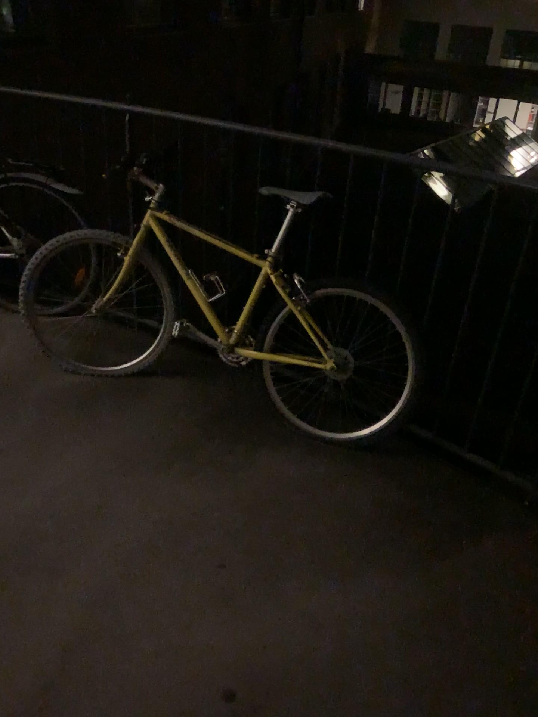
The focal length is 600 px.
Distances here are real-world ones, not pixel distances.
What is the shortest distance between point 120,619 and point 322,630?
532mm

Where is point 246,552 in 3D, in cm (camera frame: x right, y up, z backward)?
(-6, -60, -179)

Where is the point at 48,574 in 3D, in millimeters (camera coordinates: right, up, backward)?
(-619, -629, -1689)

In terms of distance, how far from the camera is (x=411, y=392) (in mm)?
2164

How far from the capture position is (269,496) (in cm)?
200

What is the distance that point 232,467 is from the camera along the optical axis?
2.12 metres

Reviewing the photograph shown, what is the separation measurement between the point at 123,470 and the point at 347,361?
903 millimetres

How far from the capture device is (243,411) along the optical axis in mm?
2393

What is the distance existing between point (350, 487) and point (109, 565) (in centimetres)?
82

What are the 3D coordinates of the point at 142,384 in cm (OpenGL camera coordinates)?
(-53, -14, -252)

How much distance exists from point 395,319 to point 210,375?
87cm

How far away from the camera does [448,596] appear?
1689mm

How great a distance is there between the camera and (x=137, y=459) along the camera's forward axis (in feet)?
6.97

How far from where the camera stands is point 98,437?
7.28 ft

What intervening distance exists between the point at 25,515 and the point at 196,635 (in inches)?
27.3

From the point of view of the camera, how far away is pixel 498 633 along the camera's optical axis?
1.60 meters

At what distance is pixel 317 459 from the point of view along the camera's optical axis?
2.18m

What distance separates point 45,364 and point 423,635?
187 centimetres

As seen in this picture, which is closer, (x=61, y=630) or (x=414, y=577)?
(x=61, y=630)
